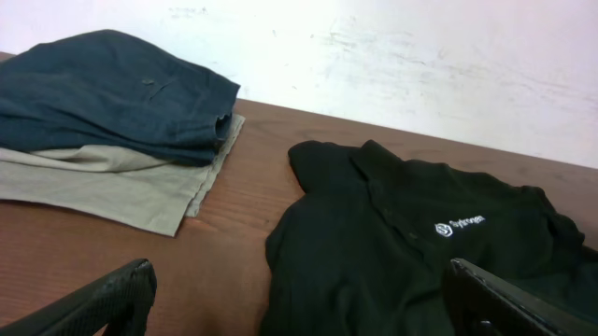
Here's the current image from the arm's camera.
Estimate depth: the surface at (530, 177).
57.7 cm
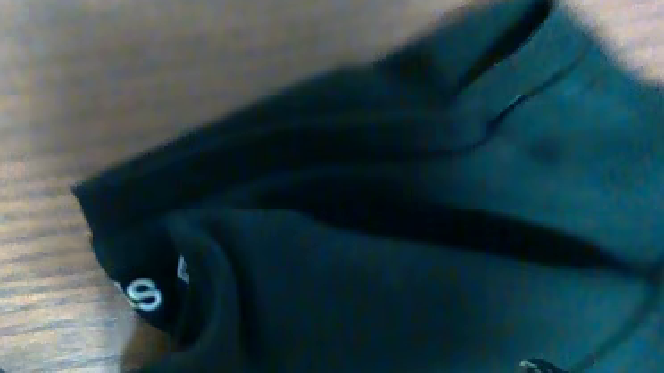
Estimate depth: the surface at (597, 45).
17.9 cm
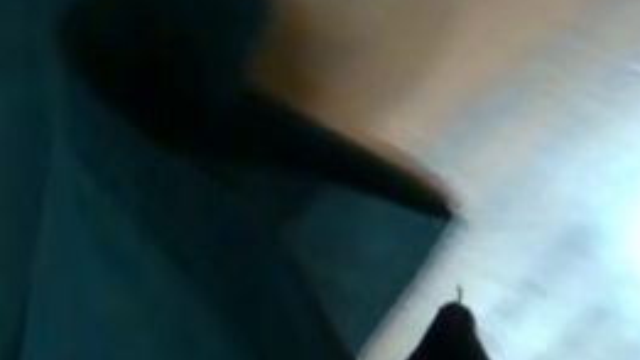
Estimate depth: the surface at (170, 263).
16.9 cm
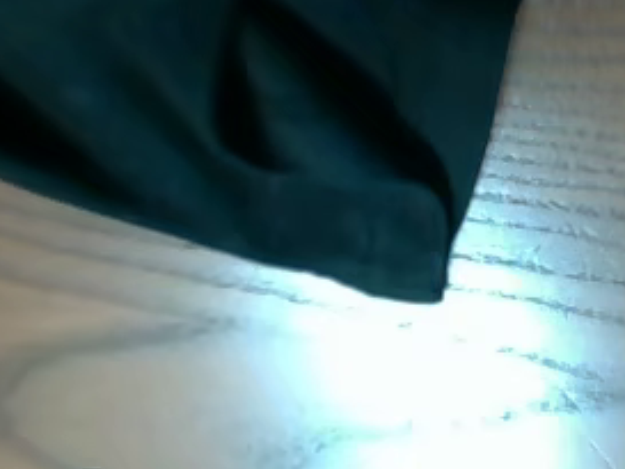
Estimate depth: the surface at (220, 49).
16.3 cm
